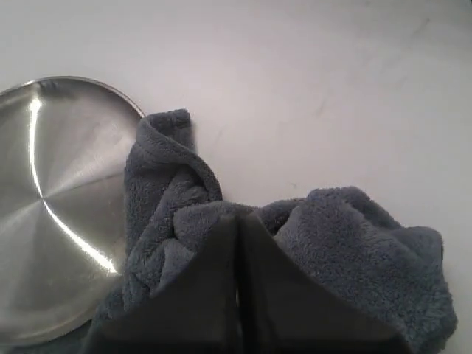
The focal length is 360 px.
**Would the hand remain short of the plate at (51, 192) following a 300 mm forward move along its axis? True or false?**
False

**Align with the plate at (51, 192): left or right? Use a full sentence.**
The plate at (51, 192) is positioned to the gripper's left.

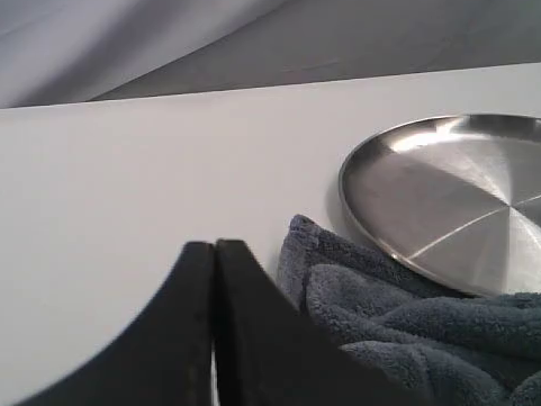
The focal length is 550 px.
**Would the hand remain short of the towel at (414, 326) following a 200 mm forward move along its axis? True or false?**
False

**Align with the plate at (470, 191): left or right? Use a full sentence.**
The plate at (470, 191) is positioned to the gripper's right.

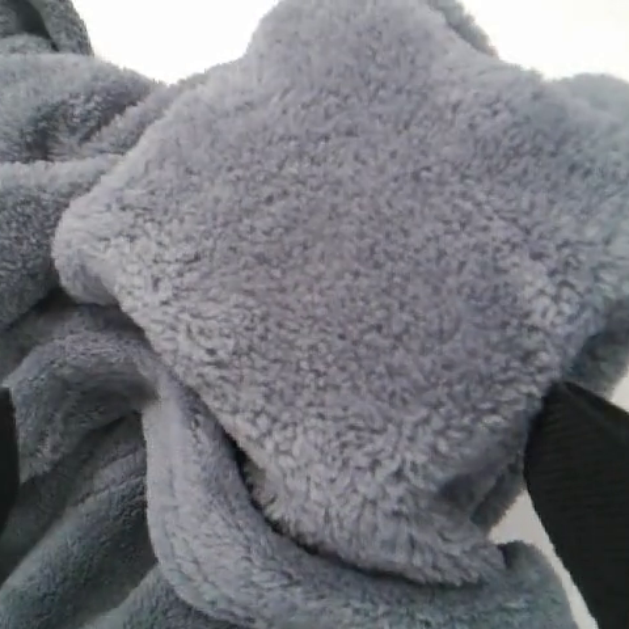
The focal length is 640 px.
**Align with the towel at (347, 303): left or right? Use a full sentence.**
The towel at (347, 303) is positioned to the gripper's right.

